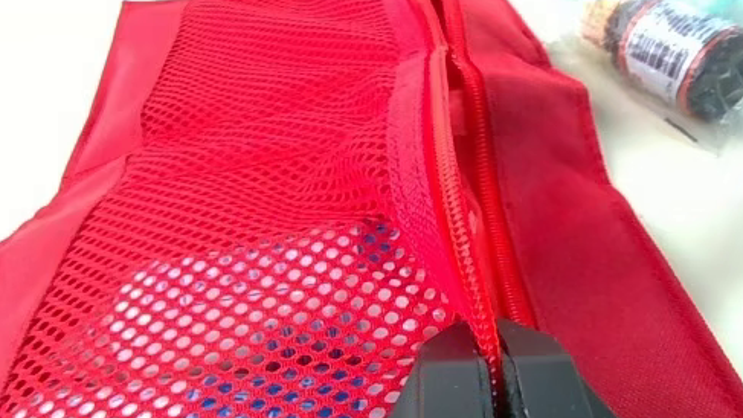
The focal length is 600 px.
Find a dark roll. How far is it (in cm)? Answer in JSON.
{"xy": [682, 51], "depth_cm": 17.8}
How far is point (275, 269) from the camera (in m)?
0.133
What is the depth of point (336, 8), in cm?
23.3
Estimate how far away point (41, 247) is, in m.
0.161
